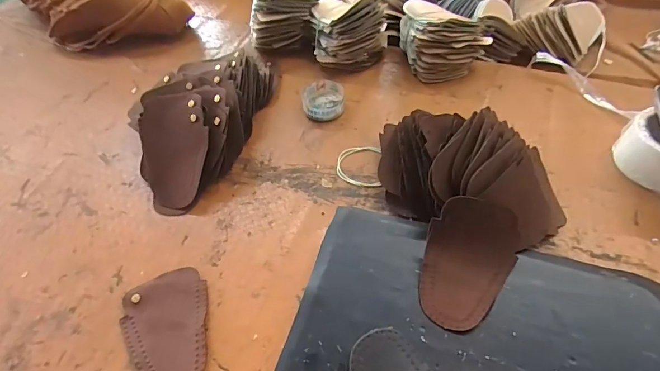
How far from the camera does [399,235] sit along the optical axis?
419 millimetres

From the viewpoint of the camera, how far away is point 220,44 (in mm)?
719

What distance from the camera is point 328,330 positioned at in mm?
362

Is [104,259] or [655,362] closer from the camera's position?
[655,362]

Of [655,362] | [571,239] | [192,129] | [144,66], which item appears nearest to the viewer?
[655,362]

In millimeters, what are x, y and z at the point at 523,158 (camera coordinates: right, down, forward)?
(205, -29, 400)

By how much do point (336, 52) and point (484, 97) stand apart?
0.248 metres

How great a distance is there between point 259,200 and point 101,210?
0.203 m

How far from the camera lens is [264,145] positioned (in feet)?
1.785

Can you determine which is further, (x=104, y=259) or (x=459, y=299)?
(x=104, y=259)

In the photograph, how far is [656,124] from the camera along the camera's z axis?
0.468 meters

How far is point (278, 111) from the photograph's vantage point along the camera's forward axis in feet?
1.939

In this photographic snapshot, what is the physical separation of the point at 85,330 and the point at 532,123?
2.042ft

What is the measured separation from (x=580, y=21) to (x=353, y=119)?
0.461m

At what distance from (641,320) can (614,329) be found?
0.029 meters

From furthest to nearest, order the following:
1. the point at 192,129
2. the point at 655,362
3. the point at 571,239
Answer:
1. the point at 192,129
2. the point at 571,239
3. the point at 655,362

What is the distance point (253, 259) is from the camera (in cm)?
43.2

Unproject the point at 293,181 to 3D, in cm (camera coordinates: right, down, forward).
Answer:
(-4.9, -0.5, 50.1)

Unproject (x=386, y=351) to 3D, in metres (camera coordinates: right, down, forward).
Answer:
(0.051, 0.148, 0.337)

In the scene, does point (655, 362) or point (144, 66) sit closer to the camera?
point (655, 362)

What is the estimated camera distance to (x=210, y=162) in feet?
1.564

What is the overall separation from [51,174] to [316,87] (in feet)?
1.303

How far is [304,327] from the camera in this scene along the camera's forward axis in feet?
1.196
